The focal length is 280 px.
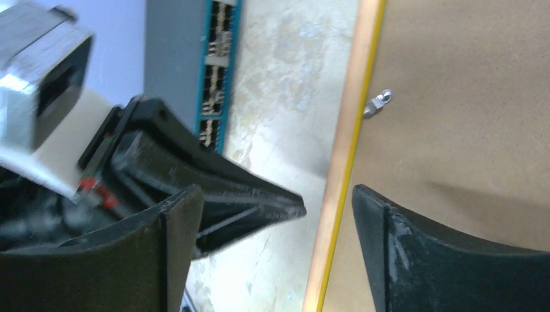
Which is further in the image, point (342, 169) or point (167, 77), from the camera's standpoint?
point (167, 77)

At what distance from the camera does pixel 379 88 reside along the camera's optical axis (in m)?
0.173

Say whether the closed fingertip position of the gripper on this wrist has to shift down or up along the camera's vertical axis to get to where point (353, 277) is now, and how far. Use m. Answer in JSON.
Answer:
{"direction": "down", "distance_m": 0.069}

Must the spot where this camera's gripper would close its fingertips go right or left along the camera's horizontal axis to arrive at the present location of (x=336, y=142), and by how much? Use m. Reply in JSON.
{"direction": "right", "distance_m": 0.042}

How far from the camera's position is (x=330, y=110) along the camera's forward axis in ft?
0.731

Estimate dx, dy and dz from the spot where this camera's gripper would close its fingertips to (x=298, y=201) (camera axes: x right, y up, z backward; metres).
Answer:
(0.014, -0.013, -0.046)

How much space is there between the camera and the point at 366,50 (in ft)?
0.573

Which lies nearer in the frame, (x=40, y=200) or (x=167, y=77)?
(x=40, y=200)

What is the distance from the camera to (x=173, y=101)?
408 millimetres

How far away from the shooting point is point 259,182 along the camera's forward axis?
0.186 m

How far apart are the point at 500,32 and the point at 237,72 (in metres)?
0.265

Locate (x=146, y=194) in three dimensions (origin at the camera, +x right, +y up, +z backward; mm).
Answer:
(-69, -17, -145)

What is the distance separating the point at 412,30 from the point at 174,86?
0.335 metres

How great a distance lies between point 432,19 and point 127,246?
17.2 centimetres

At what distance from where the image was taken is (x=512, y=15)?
12.3 cm

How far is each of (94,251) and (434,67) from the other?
0.165 meters

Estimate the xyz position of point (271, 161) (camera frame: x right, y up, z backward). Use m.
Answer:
(-0.009, -0.001, -0.293)

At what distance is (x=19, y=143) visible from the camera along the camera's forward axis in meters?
0.113

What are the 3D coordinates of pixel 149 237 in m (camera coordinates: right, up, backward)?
(-0.041, -0.024, -0.089)

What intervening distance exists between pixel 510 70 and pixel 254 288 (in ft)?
1.047

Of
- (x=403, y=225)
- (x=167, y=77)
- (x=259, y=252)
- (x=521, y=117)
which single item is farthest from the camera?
(x=167, y=77)

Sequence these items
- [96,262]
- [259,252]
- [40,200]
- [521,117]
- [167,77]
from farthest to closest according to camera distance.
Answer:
[167,77], [259,252], [40,200], [521,117], [96,262]

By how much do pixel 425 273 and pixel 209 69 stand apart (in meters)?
0.317

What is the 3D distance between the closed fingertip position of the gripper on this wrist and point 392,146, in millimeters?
77

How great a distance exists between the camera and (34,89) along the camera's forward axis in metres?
0.098

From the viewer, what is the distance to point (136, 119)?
5.88 inches

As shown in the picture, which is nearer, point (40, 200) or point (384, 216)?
point (384, 216)
